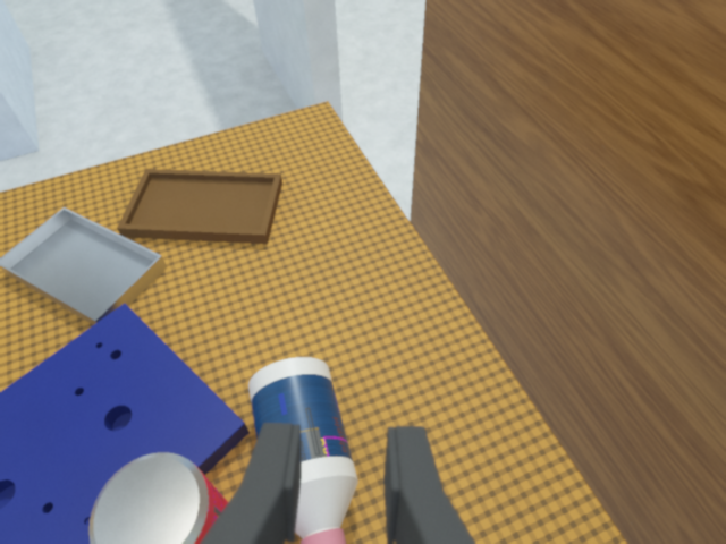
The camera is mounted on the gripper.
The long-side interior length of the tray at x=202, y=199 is 15.1 cm.
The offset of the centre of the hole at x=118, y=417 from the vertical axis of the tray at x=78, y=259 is 19.5 cm.
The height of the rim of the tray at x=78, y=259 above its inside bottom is 1.6 cm.
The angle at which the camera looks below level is 53 deg.
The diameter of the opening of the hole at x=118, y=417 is 2.2 cm.
